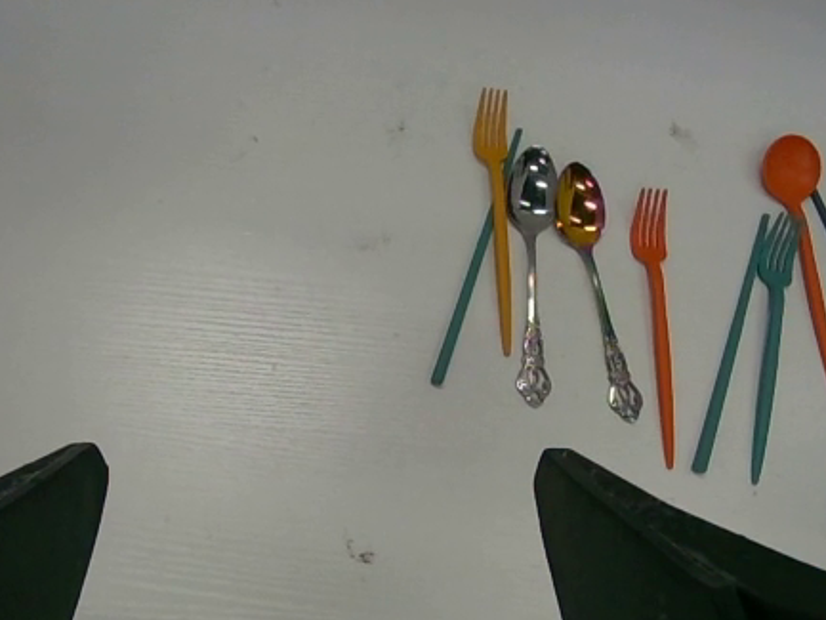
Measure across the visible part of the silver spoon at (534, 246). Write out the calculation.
Actual size ≈ 16.2 cm
Endpoints: (534, 147), (534, 407)
Size in the image = 407 − 147 = 260 px
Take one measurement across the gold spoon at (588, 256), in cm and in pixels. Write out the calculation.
Actual size ≈ 15.7 cm
Endpoints: (571, 165), (620, 416)
Size in the image = √((620 − 571)² + (416 − 165)²) = 256 px
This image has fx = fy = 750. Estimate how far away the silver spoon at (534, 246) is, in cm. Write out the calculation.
Depth = focal length × actual size / size in the image = 750 × 16.2 / 260 = 46.7 cm
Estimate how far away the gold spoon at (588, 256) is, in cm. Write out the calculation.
Depth = focal length × actual size / size in the image = 750 × 15.7 / 256 = 46.0 cm
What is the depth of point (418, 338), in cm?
44.4
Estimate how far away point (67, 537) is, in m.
0.13
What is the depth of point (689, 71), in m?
0.52
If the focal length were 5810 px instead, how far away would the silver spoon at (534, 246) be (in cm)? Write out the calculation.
Depth = focal length × actual size / size in the image = 5810 × 16.2 / 260 = 362.0 cm
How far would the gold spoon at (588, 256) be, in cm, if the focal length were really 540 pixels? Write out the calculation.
Depth = focal length × actual size / size in the image = 540 × 15.7 / 256 = 33.1 cm
